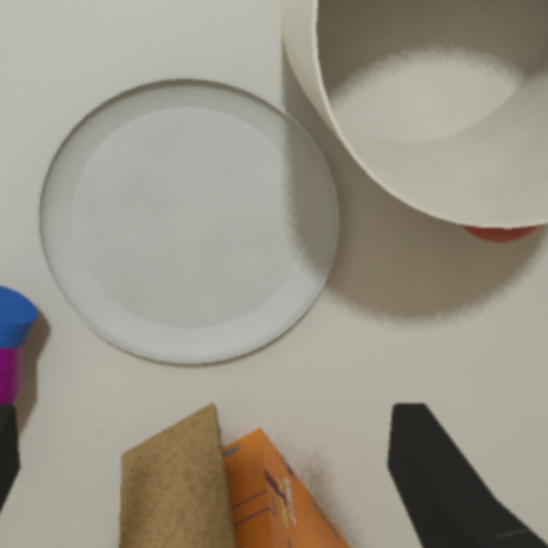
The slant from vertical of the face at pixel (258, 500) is 0 deg.
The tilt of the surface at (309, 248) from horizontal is 20 deg.
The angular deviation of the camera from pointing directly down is 23 deg.
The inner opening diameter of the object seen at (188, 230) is 13.1 centimeters.
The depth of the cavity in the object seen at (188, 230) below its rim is 0.9 centimeters.
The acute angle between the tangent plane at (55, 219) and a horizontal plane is 25 deg.
